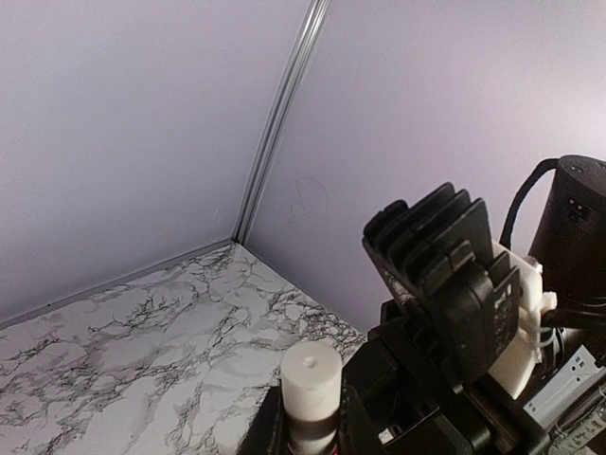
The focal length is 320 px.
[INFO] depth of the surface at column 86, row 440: 11.8 inches
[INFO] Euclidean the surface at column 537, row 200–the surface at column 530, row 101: 7.4 inches
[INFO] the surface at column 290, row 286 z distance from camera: 30.5 inches
